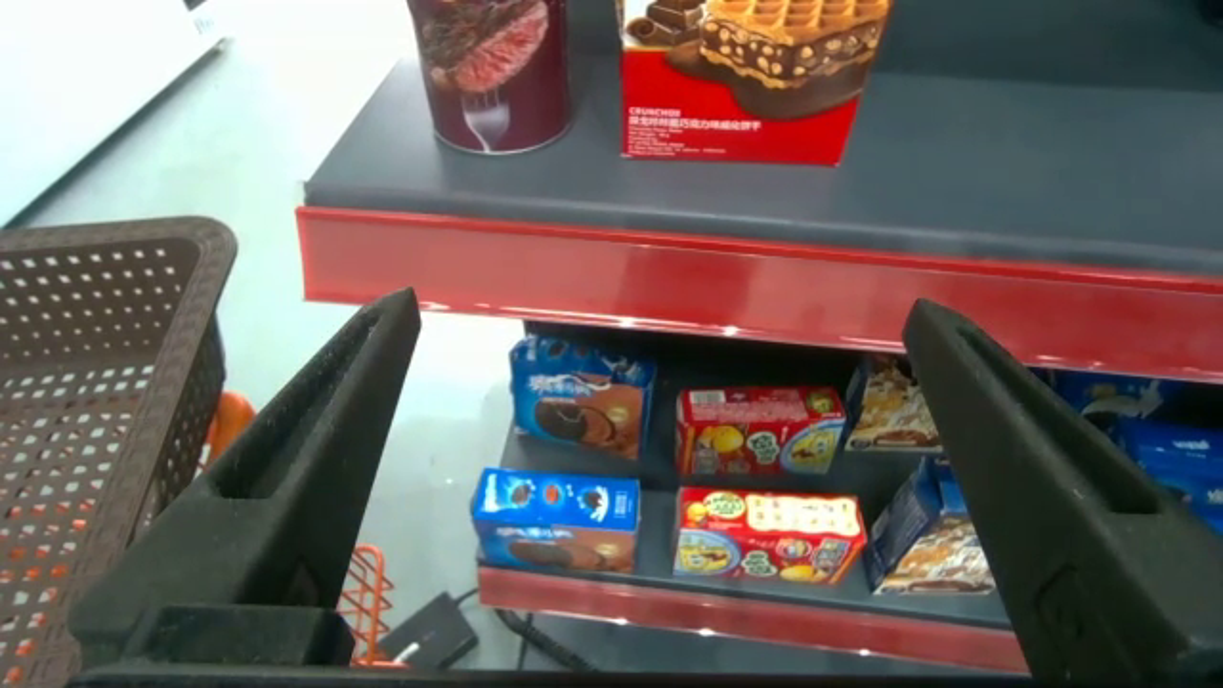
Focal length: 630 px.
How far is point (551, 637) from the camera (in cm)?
90.4
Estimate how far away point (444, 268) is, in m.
0.260
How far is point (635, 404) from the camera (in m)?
0.597
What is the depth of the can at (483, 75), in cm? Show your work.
Actual size ≈ 5.9 cm
Endpoints: (424, 78), (566, 72)
Size in pixels = √((566 − 424)² + (78 − 72)²) = 142 px
Distance from the camera = focal length × actual size ÷ size in pixels = 630 × 5.9 ÷ 142 = 26.2 cm
